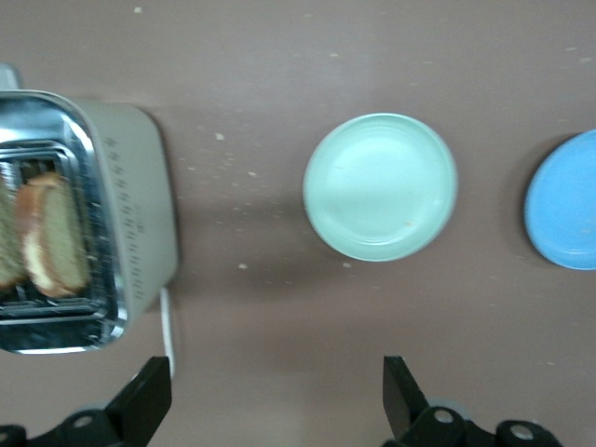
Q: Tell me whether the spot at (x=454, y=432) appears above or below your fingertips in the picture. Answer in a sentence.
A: In the picture, the spot at (x=454, y=432) is below the fingertips.
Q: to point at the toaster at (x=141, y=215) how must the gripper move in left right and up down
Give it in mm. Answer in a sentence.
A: Aiming the tool tip at the toaster at (x=141, y=215) without moving forward requires 161 mm to the left and 55 mm up.
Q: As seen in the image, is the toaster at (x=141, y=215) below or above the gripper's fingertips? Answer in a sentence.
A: The toaster at (x=141, y=215) appears above the gripper's fingertips in the image.
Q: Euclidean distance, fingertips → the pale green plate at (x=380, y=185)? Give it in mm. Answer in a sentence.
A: The pale green plate at (x=380, y=185) is located 372 mm from the end effector's fingertips.
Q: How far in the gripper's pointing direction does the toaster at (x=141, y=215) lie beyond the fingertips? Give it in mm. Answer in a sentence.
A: The approach depth from the fingertips to the toaster at (x=141, y=215) is about 226 mm.
